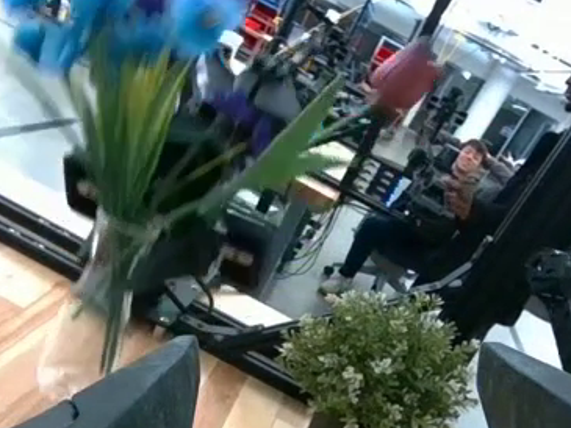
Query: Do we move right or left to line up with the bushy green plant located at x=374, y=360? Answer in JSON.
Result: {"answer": "right"}
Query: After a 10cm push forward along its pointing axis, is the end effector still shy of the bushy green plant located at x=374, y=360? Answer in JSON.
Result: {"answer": true}
